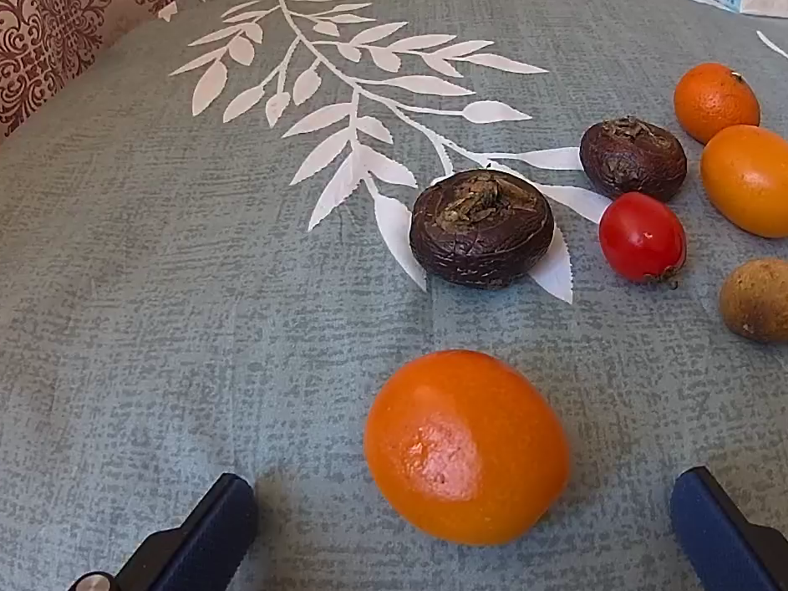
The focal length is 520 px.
<question>Trimming the image from the top edge downward, which of the orange located at column 466, row 448 or the small tan-brown round fruit located at column 768, row 293 stays visible longer?</question>
<answer>the orange</answer>
<question>If you crop this photo a little at a time from the bottom edge, which of the small tan-brown round fruit located at column 768, row 293 or the orange located at column 466, row 448 gets cut off first?</question>
<answer>the orange</answer>
<question>As the camera sees it, on which side, left or right, is the orange located at column 466, row 448 free to be touched without a sideways swipe also catching the small tan-brown round fruit located at column 768, row 293?</question>
<answer>left</answer>
<question>Tap the small tan-brown round fruit located at column 768, row 293 on its side nearest the orange located at column 466, row 448. Does it scoot right or left as the camera sees it?</question>
<answer>right</answer>
